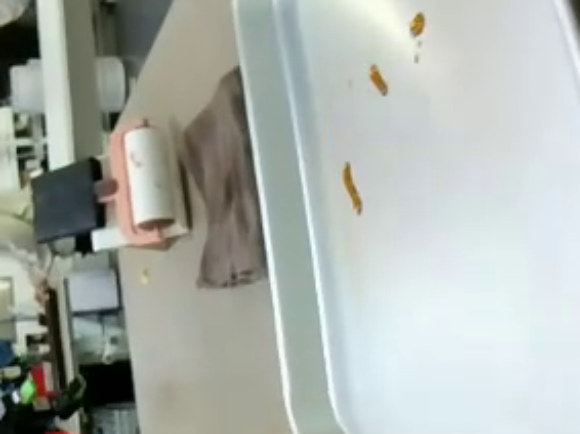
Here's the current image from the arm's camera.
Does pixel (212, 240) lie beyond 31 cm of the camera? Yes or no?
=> yes
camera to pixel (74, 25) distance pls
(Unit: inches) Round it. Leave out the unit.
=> 82
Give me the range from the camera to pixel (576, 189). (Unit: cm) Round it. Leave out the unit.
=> 27
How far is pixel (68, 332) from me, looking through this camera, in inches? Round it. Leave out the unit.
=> 90
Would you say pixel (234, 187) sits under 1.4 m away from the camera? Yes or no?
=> yes
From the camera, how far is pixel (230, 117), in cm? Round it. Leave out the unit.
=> 60
